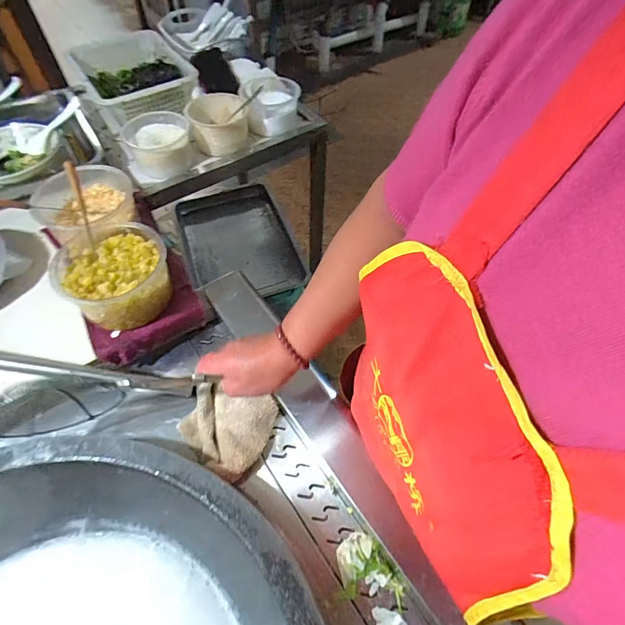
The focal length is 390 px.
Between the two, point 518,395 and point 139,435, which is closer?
point 518,395

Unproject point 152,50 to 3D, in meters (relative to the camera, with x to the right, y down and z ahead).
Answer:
(-0.448, -0.731, 1.084)

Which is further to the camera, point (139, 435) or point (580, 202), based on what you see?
point (139, 435)

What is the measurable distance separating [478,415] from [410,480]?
0.129 metres

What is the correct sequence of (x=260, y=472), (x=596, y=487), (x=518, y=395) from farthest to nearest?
(x=260, y=472), (x=518, y=395), (x=596, y=487)

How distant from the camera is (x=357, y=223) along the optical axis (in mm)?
417

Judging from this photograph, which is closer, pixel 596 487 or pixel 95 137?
pixel 596 487

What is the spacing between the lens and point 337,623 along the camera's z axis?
1.474 feet

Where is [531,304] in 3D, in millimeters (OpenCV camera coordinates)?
(113, -4, 201)

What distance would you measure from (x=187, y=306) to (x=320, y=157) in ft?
2.004

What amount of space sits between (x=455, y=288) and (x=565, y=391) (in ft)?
0.259

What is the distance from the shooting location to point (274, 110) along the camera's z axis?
0.897 metres

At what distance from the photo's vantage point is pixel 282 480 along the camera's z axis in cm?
53.9

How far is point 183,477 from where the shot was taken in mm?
478

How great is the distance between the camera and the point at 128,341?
58.0 cm

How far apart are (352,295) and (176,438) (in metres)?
0.347

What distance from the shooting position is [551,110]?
18.6 cm

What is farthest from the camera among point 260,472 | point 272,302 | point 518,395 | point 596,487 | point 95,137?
point 272,302

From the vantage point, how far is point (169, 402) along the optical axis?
0.597m

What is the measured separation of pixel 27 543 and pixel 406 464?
0.547 m

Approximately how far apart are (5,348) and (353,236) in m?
0.587

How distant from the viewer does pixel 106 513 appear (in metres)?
0.538

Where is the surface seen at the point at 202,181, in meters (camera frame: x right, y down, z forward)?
(-0.246, -0.295, 0.871)
